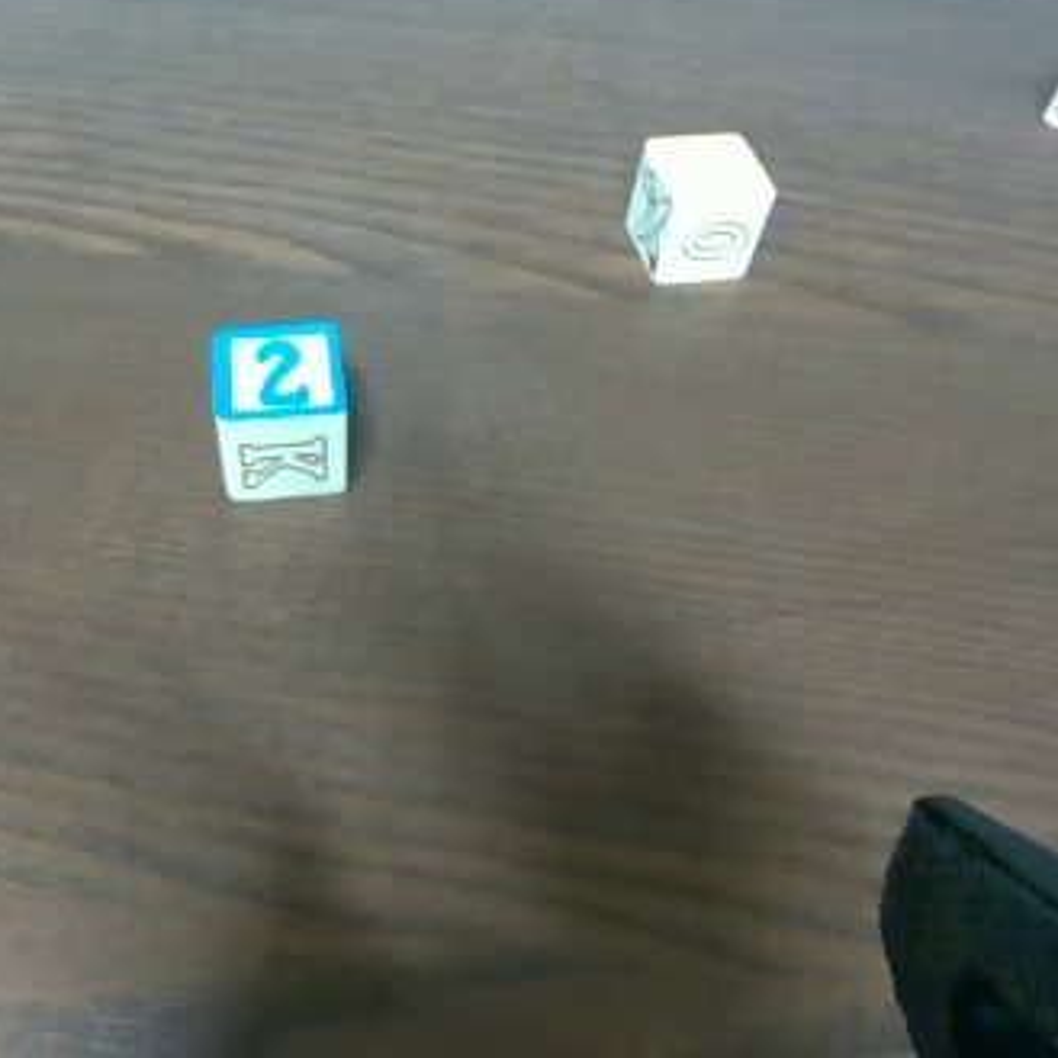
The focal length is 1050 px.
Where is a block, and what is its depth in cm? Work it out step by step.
Position in the image: (281, 393)
Edge pixels: (275, 327), (286, 497)
Span in the image = √((286 − 275)² + (497 − 327)²) = 170 px
Actual span ≈ 4.1 cm
Depth = focal length × actual span / span in the image = 1050 × 4.1 / 170 = 25.3 cm
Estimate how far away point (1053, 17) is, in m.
0.41
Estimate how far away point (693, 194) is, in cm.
28.9
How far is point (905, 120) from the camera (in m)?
0.37
